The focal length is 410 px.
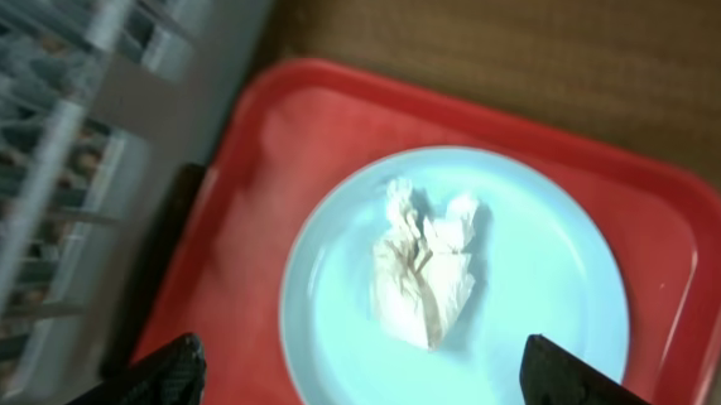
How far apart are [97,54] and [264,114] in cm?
10.5

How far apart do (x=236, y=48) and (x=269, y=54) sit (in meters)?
0.03

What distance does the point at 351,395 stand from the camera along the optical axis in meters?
0.24

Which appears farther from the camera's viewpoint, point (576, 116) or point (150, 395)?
point (576, 116)

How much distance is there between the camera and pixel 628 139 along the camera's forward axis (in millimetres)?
239

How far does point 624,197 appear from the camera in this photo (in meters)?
0.23

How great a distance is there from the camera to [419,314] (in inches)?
7.91

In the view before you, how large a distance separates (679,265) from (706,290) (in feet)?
0.06

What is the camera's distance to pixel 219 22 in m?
0.25

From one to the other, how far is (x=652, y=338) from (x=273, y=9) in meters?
0.32

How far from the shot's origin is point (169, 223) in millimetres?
264

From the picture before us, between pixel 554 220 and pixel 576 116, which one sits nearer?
pixel 554 220

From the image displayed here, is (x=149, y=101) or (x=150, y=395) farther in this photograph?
(x=149, y=101)

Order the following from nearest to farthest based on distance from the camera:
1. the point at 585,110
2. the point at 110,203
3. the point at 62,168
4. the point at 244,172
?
the point at 62,168
the point at 110,203
the point at 585,110
the point at 244,172

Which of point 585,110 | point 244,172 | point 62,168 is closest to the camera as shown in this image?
point 62,168

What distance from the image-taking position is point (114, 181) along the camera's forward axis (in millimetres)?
219

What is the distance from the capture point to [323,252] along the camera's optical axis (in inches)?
9.80

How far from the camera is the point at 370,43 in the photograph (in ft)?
0.91

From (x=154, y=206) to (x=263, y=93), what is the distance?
9.9 centimetres

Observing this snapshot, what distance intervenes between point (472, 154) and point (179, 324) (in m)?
0.21

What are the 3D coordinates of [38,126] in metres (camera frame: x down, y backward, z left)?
(-0.053, -0.285, 0.225)

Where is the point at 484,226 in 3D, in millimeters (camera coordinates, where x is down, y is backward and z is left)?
(14, -238, -72)

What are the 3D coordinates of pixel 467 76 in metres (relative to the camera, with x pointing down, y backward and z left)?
(-0.081, -0.261, -0.069)
